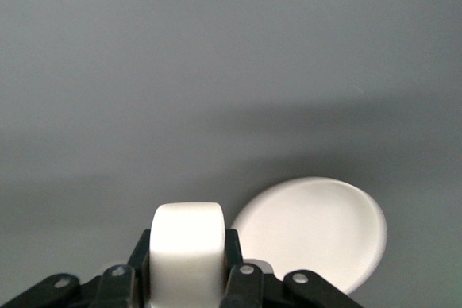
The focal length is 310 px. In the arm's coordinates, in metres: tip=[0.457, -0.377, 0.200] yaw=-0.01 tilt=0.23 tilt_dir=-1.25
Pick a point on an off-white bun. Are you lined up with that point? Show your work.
Off-white bun: at (186, 260)
Going straight down, the gripper lands at: (191, 260)
Gap right in the picture ≈ -0.001 m
Gap up in the picture ≈ 0.022 m
Picture right, in the arm's axes = (cos(yaw), sin(yaw)) = (cos(-0.01), sin(-0.01)) = (1.000, -0.010)
Picture up, in the arm's axes = (-sin(yaw), cos(yaw)) = (0.010, 1.000)
Move = gap right × picture right + gap up × picture up = -0.001 × (1.000, -0.010) + 0.022 × (0.010, 1.000) = (-0.001, 0.022) m
Target = tip + move = (0.457, -0.377) + (-0.001, 0.022) = (0.456, -0.355) m
Distance to move = √((-0.001)² + 0.022²) = 0.022 m
Lined up (within 0.02 m)? 0.022 ≥ 0.02, so no
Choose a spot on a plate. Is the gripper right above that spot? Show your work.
Plate: at (320, 232)
Going straight down, the gripper lands at: (191, 260)
Gap right in the picture ≈ 0.174 m
Gap up in the picture ≈ -0.136 m (as if seen from straight overhead; perspective puts the point's pixel above the landing spot)
Picture right, in the arm's axes = (cos(yaw), sin(yaw)) = (cos(-0.01), sin(-0.01)) = (1.000, -0.010)
Picture up, in the arm's axes = (-sin(yaw), cos(yaw)) = (0.010, 1.000)
Move = gap right × picture right + gap up × picture up = 0.174 × (1.000, -0.010) + (-0.136) × (0.010, 1.000) = (0.173, -0.138) m
Target = tip + move = (0.457, -0.377) + (0.173, -0.138) = (0.630, -0.515) m
Distance to move = √(0.173² + (-0.138)²) = 0.221 m
Lined up (within 0.02 m)? 0.221 ≥ 0.02, so no
